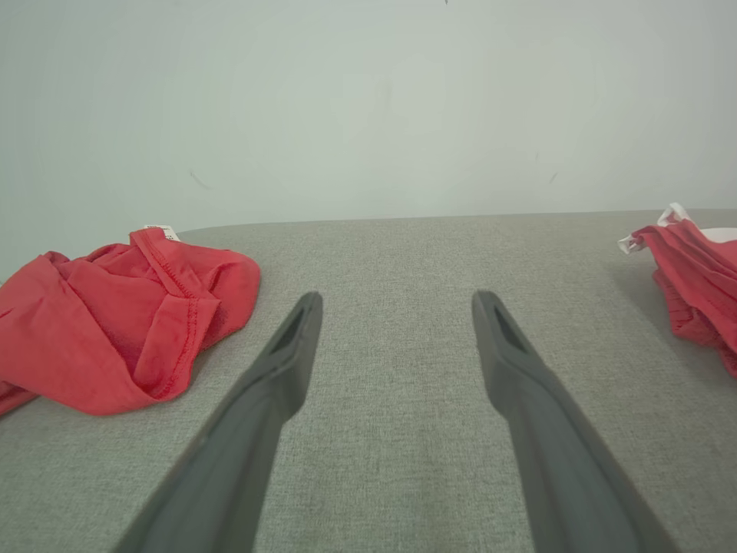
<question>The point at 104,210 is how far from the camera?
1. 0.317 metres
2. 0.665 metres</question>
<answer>2. 0.665 metres</answer>
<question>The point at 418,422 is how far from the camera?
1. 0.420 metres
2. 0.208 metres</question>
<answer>2. 0.208 metres</answer>
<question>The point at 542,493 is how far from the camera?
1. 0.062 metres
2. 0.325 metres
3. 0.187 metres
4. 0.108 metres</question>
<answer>1. 0.062 metres</answer>
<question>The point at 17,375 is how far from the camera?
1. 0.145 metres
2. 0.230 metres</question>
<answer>2. 0.230 metres</answer>
